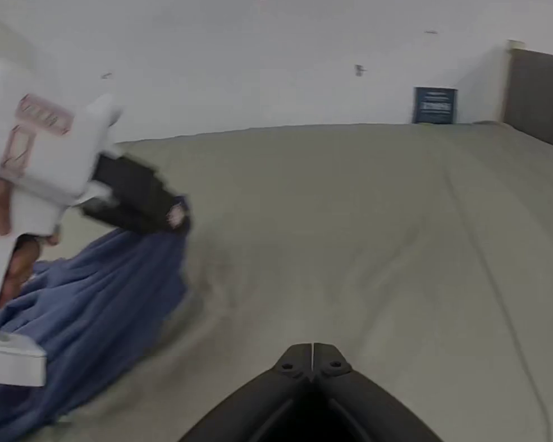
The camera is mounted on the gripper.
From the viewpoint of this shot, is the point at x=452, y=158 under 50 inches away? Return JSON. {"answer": true}
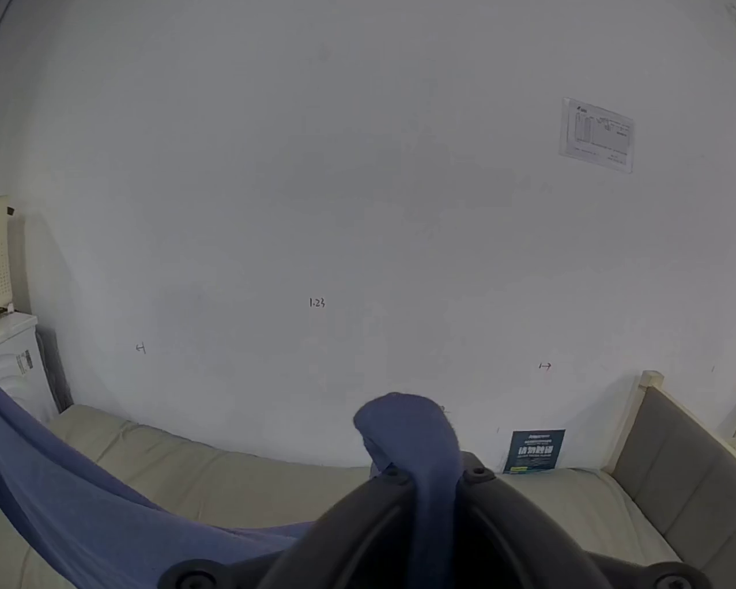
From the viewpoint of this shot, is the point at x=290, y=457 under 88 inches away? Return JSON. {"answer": true}
